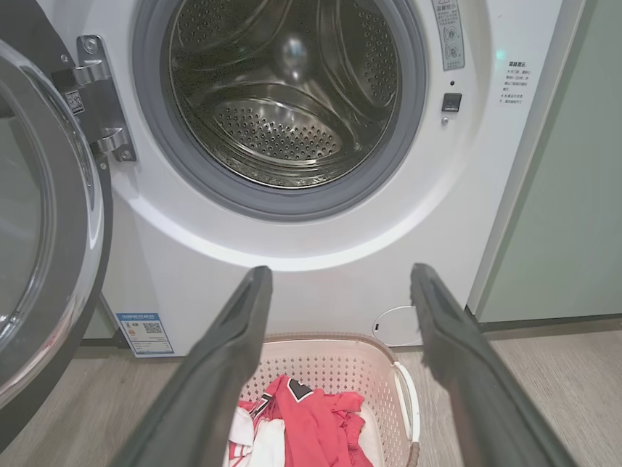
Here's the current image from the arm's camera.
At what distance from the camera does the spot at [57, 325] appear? about 27.8 centimetres
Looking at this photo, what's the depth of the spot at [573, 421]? about 58.0 centimetres
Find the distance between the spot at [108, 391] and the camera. about 68.9 centimetres
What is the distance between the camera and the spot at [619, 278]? about 60.5 centimetres
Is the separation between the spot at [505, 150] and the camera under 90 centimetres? yep
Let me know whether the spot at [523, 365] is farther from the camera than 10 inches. yep
